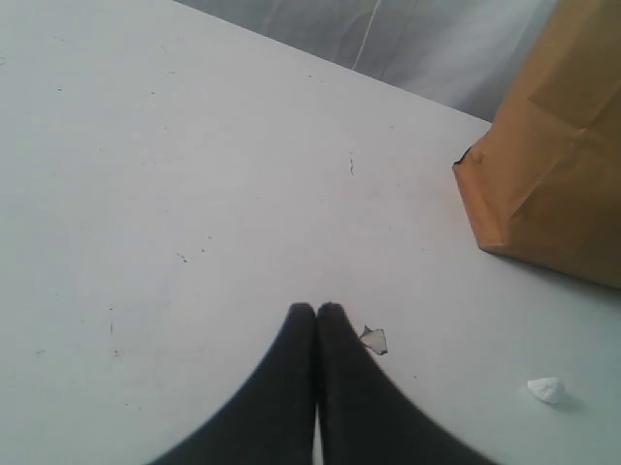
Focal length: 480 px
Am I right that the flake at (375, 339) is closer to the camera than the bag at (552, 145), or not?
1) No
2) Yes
2) Yes
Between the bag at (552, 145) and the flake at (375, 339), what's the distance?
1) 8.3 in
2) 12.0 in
1) 8.3 in
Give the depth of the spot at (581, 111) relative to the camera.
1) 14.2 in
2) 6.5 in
1) 14.2 in
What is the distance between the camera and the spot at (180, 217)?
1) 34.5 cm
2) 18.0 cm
1) 34.5 cm
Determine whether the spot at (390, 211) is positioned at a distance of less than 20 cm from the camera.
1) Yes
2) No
2) No
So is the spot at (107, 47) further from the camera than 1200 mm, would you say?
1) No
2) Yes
1) No
